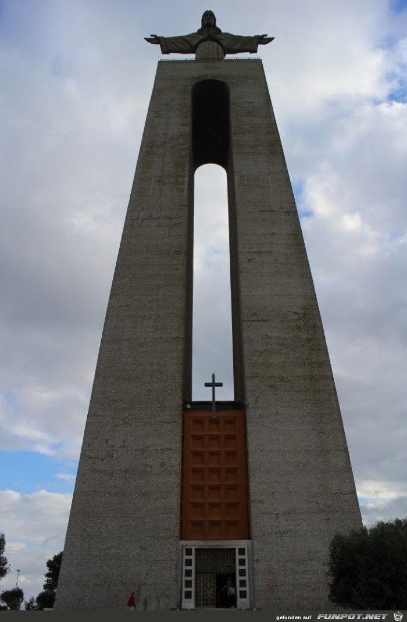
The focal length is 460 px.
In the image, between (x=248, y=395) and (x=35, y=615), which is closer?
(x=35, y=615)

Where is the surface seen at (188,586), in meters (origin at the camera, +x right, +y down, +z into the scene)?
(-0.39, 6.89, 11.59)

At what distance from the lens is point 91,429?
1308 centimetres

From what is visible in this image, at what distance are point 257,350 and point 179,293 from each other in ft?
10.7

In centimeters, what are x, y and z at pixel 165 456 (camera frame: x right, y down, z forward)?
(-103, 399, 1269)

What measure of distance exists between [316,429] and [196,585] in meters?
5.08

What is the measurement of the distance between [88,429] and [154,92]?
51.4 feet

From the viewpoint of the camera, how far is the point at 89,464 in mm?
12594

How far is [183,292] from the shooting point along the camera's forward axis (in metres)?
15.4

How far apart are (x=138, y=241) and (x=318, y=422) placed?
8.65 meters

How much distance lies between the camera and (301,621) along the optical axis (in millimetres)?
8047

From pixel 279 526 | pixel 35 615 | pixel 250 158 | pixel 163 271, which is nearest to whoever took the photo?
pixel 35 615

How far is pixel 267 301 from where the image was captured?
1516 centimetres

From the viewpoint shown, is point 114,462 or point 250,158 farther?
point 250,158

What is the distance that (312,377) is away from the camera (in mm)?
13766

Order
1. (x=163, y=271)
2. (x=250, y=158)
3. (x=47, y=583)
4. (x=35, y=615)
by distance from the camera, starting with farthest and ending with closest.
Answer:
1. (x=47, y=583)
2. (x=250, y=158)
3. (x=163, y=271)
4. (x=35, y=615)

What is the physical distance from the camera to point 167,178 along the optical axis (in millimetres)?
18062

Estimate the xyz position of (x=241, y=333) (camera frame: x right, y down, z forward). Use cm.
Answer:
(127, 76, 1568)

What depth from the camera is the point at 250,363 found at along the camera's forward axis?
14.0 m

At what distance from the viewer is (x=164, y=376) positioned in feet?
45.5

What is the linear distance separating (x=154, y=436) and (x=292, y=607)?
5.31 m

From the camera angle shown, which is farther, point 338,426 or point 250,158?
point 250,158

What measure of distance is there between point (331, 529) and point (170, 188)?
1274 cm
